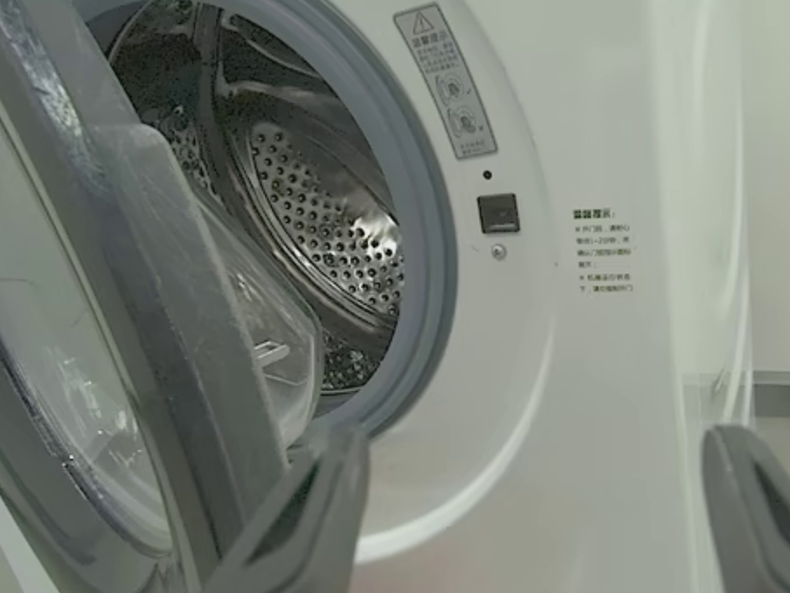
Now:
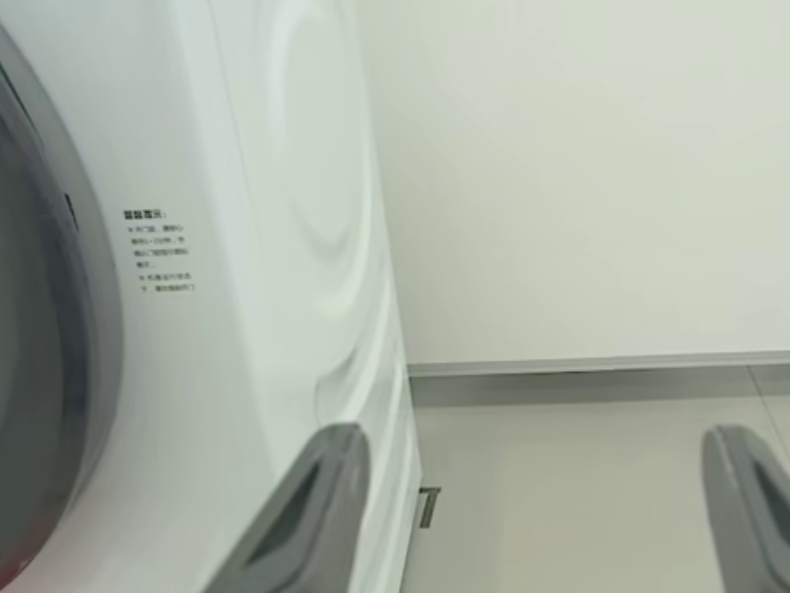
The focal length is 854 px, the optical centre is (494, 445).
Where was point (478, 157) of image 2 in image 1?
out of view
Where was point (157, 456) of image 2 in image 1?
[565, 453]
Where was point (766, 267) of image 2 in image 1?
out of view
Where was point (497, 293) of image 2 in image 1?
out of view
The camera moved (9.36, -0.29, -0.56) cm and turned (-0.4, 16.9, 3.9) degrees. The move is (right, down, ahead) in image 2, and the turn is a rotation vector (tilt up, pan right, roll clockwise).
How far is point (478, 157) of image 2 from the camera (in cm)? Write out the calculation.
In image 1: out of view, so can't triangulate
Depth by eye ≈ 103.1 cm
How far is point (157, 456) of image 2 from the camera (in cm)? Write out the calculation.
In image 1: (565, 453)
Lens distortion: small
Without the rotation = (565, 453) rotated by (0.4, -16.9, -3.9) degrees = (311, 451)
Shift in x = 311 - 157 = 154 px
Pixels from centre = 311 - 494 = -183 px
Depth = (focal length * move right - pixels from centre * move ahead) / shift = (854 * 9.36 - (-183) * (-0.56)) / 154 = (7993.44 - 102.48) / 154 = 7890.96 / 154 = 51.2 cm
